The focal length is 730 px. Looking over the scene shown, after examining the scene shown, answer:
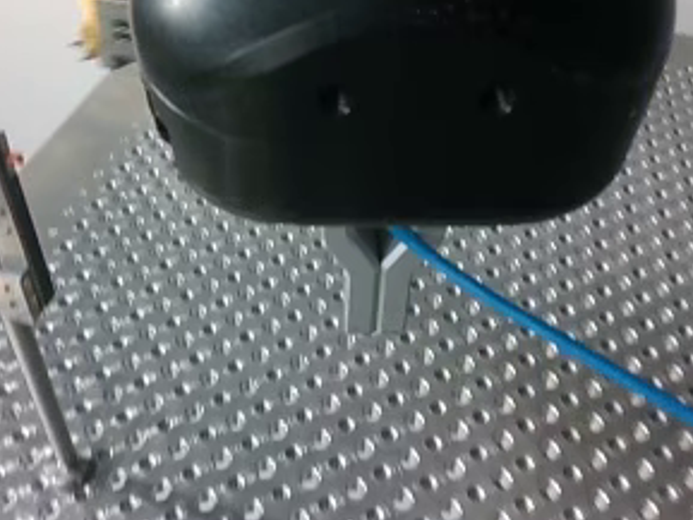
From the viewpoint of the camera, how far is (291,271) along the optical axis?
408 millimetres

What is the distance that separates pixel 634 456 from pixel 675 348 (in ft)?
0.250

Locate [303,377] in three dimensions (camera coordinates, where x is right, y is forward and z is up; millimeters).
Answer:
(-21, 353, -57)

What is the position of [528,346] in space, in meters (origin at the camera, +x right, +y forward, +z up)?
(0.093, 0.376, -0.044)

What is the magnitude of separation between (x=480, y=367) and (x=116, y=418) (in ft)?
0.580

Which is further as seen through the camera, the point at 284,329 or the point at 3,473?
the point at 284,329

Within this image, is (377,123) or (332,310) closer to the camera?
(377,123)

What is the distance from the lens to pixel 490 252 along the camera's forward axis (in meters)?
0.428

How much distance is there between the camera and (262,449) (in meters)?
0.322

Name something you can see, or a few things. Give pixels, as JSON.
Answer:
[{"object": "blue cable", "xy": [591, 360]}]

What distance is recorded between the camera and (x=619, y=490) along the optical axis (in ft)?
1.050

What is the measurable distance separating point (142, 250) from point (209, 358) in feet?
0.304

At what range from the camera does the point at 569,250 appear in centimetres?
43.3

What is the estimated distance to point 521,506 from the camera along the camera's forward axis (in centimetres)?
31.2

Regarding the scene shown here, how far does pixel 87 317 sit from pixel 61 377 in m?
0.039

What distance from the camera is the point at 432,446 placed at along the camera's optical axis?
0.331 metres

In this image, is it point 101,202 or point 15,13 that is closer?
point 101,202

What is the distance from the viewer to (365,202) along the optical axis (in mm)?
88
